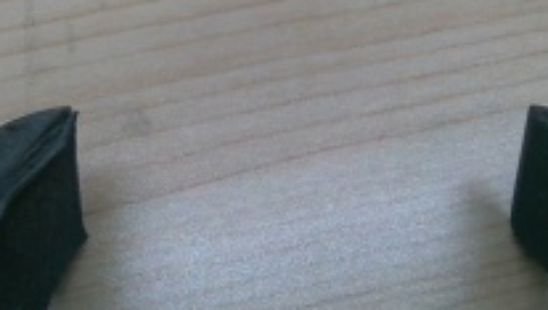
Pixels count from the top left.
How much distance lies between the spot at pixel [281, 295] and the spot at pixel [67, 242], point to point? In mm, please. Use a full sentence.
The spot at pixel [67, 242] lies at a distance from the spot at pixel [281, 295] of about 38 mm.
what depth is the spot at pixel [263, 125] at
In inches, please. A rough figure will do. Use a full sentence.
Measured from the camera, the spot at pixel [263, 125] is 5 in away.
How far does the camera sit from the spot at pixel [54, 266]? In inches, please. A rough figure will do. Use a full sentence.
From where the picture was taken, the spot at pixel [54, 266] is about 3 in away.
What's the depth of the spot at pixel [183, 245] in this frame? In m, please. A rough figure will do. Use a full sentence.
The spot at pixel [183, 245] sits 0.10 m from the camera.
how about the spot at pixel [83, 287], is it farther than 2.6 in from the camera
yes
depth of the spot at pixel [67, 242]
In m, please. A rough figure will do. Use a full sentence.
Along the camera's viewing axis, the spot at pixel [67, 242] is 0.09 m out.
